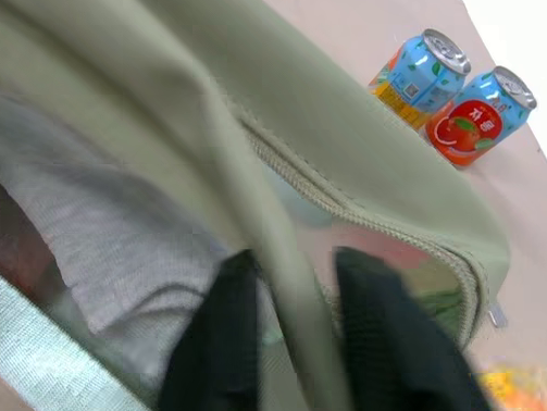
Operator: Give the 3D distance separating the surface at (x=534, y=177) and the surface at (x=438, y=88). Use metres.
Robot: 0.257 m
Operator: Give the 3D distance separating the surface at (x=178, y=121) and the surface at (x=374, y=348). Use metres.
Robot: 0.071 m
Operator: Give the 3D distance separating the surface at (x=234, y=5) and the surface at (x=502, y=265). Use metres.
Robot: 0.100 m
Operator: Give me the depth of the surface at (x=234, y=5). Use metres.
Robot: 0.109 m
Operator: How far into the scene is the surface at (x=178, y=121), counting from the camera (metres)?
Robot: 0.107 m
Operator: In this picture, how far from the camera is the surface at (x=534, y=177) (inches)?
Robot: 21.3 in
